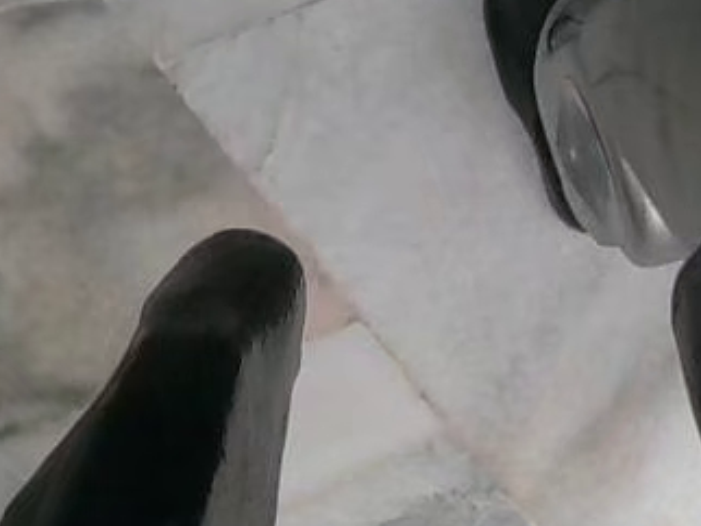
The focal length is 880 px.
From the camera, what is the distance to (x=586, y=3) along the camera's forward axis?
1.066ft

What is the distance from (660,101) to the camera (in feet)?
0.514

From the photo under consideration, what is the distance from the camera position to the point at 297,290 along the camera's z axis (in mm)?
103

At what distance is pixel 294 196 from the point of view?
22.68 inches

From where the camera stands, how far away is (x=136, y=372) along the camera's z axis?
70mm

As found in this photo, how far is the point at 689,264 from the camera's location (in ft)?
0.315

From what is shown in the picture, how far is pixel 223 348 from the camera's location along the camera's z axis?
0.241ft

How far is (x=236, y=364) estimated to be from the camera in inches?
2.85

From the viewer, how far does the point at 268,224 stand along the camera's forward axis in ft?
1.910
